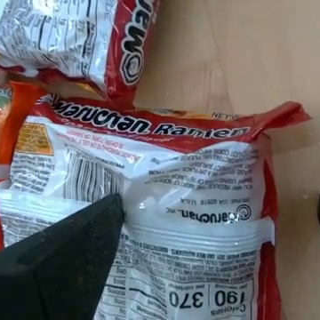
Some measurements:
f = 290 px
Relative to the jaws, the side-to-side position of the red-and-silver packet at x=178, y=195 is 1.7 centimetres to the left.
